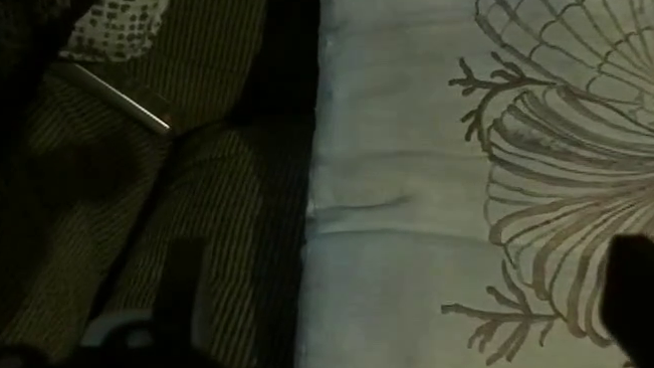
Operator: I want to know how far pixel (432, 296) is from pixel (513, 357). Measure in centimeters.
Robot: I'd say 5.5 cm.
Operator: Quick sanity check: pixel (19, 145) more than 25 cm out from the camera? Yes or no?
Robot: Yes.
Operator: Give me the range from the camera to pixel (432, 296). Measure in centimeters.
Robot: Somewhere near 41.7 cm.
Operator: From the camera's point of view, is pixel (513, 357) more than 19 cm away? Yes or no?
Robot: Yes.
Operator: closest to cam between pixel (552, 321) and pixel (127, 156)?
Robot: Pixel (552, 321).
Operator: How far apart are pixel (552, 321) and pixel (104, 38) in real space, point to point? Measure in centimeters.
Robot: I get 32.2 cm.
